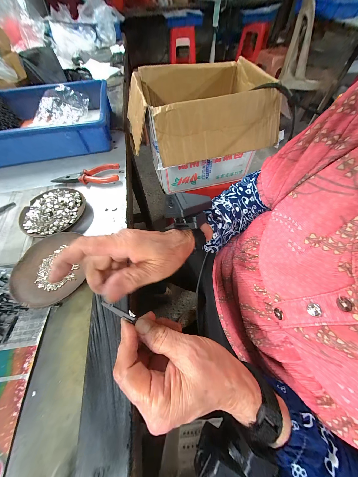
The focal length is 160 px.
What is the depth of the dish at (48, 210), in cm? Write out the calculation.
Edges: (18, 222), (86, 202)
Actual span across the line of sight: about 13.4 cm
Apparent span = sqrt((86 - 18)^2 + (222 - 202)^2) = 71 px
Distance = focal length * actual span / apparent span = 160 * 13.4 / 71 = 30.2 cm
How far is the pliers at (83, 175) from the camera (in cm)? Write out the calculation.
Edges: (50, 181), (118, 175)
Actual span across the line of sight: about 15.2 cm
Apparent span = sqrt((118 - 50)^2 + (181 - 175)^2) = 68 px
Distance = focal length * actual span / apparent span = 160 * 15.2 / 68 = 35.8 cm
